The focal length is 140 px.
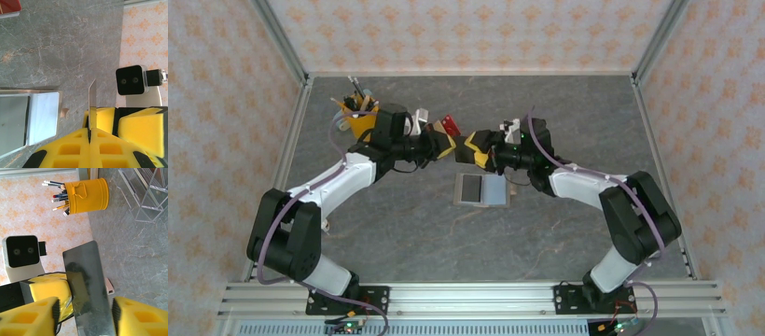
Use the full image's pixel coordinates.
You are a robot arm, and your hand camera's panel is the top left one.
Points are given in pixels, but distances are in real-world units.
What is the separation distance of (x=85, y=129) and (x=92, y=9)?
0.406 m

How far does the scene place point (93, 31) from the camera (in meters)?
0.423

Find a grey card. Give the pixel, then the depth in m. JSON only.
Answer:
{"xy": [10, 126], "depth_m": 0.212}

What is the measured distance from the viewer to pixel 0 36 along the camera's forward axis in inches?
7.73

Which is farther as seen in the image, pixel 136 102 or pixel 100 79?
pixel 100 79

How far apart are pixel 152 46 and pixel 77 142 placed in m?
0.711

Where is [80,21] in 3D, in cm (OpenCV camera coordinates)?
(-1.0, -16.2, 35.9)

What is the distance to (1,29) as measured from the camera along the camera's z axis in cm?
19.6

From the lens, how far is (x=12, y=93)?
0.216 m

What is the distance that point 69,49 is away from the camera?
0.332m

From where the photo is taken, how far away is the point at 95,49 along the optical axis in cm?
44.9

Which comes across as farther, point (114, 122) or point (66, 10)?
point (66, 10)

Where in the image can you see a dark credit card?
(92, 99)

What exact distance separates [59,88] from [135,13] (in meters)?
0.624

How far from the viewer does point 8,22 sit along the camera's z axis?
0.204m

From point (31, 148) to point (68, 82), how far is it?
16.1 centimetres

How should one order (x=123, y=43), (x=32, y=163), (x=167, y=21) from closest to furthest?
(x=32, y=163), (x=167, y=21), (x=123, y=43)

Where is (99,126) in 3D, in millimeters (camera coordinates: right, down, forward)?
(18, 47, 151)

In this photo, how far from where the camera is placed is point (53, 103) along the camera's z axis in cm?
28.0
